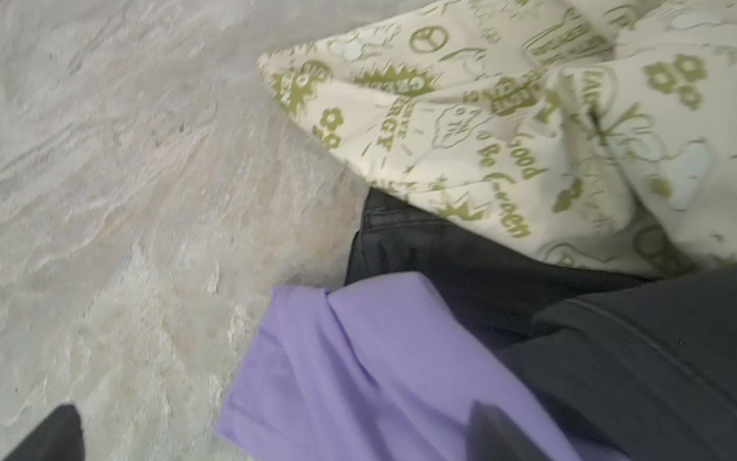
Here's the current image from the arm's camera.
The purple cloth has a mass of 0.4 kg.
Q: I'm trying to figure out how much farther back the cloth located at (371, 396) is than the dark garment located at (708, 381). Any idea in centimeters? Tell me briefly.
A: Just about 6.1 centimeters.
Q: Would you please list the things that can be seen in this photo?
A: There is a cream fabric with green prints, a purple cloth, a dark grey or black garment, a mottled pale surface and dark gripper tips at the bottom edge.
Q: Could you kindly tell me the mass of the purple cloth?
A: 0.4 kg
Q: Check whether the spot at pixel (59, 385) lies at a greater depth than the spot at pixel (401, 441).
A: Yes
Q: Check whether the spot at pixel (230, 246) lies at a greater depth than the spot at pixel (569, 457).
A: Yes
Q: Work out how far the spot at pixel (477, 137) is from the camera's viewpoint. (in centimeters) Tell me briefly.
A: Maybe 30.1 centimeters.
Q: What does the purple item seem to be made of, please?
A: Soft woven or knitted fabric
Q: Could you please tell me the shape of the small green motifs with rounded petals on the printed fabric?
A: They are shaped like simple flowers.
